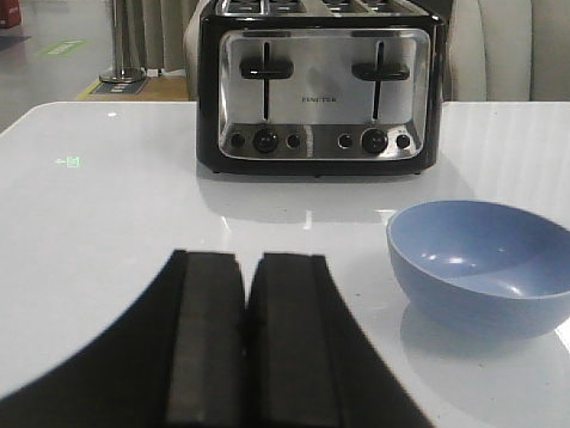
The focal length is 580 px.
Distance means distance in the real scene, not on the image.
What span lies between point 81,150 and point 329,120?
319 millimetres

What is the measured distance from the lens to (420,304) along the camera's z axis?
40.3 centimetres

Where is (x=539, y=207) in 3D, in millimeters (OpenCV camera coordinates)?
(252, -8, 604)

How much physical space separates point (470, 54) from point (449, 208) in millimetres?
921

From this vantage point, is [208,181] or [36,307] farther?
[208,181]

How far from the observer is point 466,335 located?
0.421m

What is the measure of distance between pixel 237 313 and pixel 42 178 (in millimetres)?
604

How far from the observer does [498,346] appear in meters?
0.412

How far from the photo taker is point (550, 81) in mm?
1377

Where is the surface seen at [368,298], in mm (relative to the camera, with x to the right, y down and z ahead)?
(63, 63, 456)

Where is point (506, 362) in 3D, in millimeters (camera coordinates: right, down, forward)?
(141, 94, 397)

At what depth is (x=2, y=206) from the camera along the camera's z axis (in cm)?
57.4

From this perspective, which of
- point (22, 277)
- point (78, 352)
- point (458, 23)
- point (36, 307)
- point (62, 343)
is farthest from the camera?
point (458, 23)

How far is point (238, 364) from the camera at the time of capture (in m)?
0.086

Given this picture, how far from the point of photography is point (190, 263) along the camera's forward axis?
109mm

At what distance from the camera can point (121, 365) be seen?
7.9 cm

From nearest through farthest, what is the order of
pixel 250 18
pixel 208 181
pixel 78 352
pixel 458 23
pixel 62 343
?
pixel 78 352 < pixel 62 343 < pixel 250 18 < pixel 208 181 < pixel 458 23

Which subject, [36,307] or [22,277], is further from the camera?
[22,277]

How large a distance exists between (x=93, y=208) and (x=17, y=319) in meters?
0.176

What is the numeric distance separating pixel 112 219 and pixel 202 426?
50.7 cm

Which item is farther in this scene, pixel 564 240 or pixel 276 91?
pixel 276 91

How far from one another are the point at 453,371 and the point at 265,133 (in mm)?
317

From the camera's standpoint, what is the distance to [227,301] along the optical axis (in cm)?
10.0
